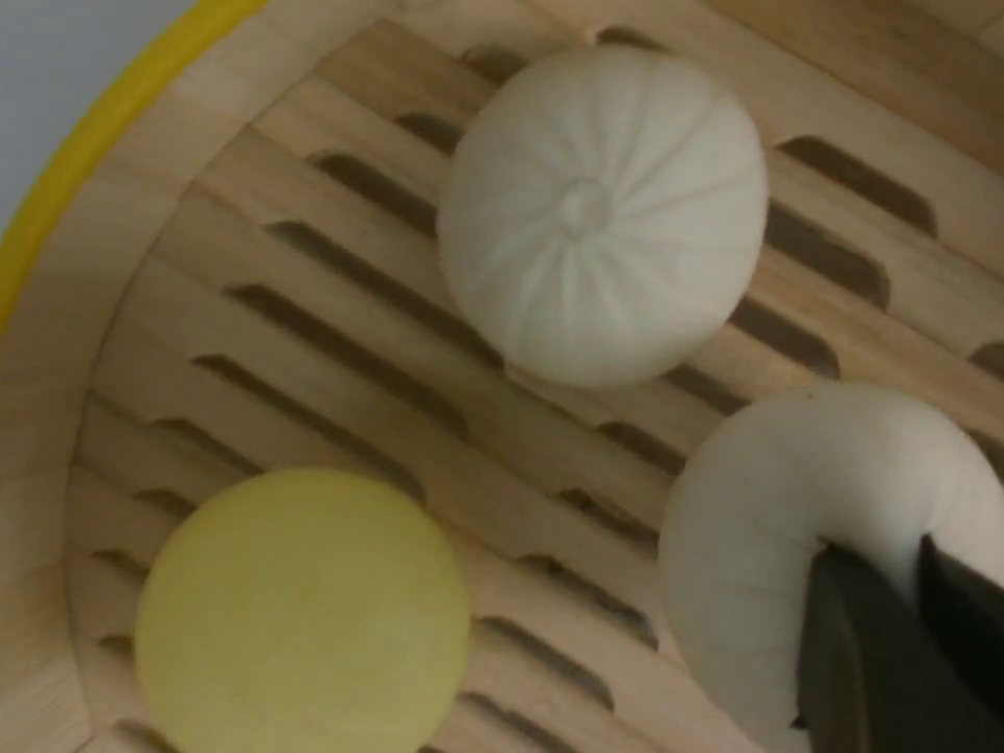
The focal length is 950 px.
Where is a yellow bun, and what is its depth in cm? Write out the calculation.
Location: (304, 615)
Edge pixels: (139, 611), (468, 611)
Apparent size = 468 - 139 = 329 px
True size ≈ 5.5 cm
Depth = focal length · true size / apparent size = 950 · 5.5 / 329 = 15.9 cm
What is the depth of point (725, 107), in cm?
13.6
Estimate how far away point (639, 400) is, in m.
0.168
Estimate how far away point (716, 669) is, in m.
0.124
